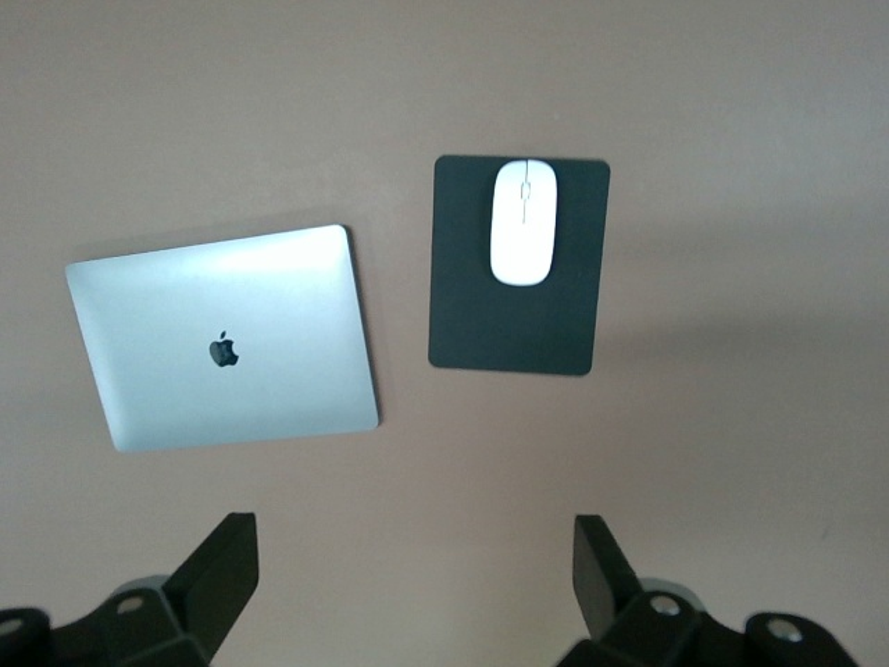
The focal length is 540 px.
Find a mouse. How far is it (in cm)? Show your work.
Pixel: (522, 211)
Endpoints: (519, 286), (527, 159)
Apparent span = √((527 - 519)² + (286 - 159)²) = 127 px
Real span ≈ 11.6 cm
Depth = focal length · real span / apparent span = 540 · 11.6 / 127 = 49.3 cm
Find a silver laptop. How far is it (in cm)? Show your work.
Pixel: (227, 341)
Endpoints: (207, 245), (236, 441)
Apparent span = √((236 - 207)² + (441 - 245)²) = 198 px
Real span ≈ 21.2 cm
Depth = focal length · real span / apparent span = 540 · 21.2 / 198 = 57.8 cm
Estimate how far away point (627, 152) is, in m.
0.497
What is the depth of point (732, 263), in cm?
51.0
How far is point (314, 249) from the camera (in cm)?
53.1
